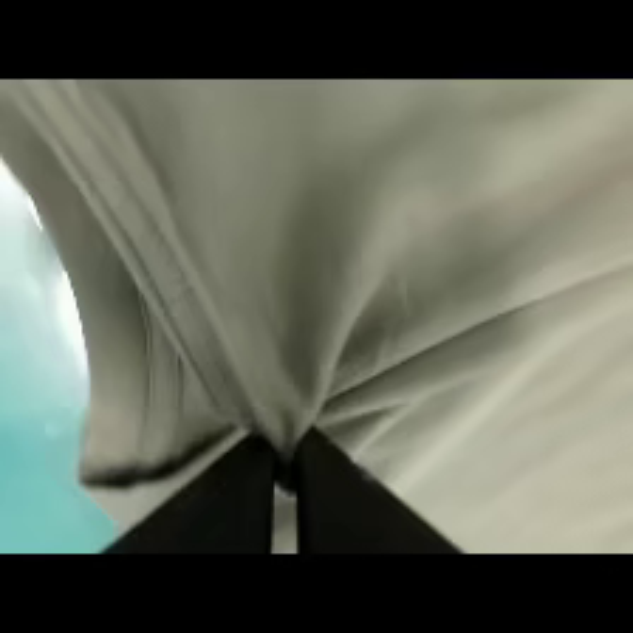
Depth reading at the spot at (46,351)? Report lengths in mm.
227 mm
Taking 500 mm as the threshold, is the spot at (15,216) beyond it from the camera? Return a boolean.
False
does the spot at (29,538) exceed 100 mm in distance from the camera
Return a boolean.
True
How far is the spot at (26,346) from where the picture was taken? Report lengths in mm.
225 mm
